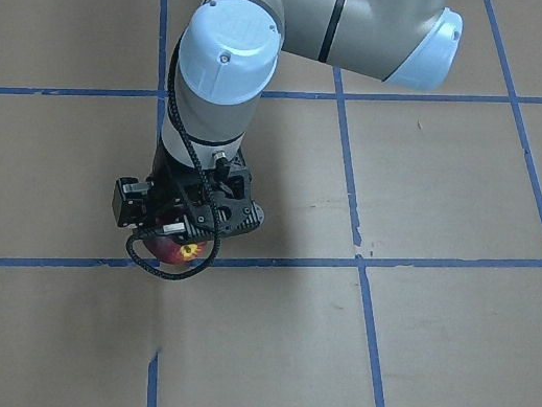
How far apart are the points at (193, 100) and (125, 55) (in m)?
0.42
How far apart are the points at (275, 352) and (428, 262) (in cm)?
21.8
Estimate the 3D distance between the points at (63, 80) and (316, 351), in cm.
48.0
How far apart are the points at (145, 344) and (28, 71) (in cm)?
40.6
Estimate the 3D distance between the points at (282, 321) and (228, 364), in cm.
8.0
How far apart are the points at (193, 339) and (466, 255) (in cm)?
34.3
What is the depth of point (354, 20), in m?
0.63
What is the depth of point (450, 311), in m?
0.84
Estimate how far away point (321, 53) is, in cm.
64.7
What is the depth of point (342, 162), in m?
0.94
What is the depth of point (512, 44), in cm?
104.0
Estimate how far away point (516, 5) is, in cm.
108.4
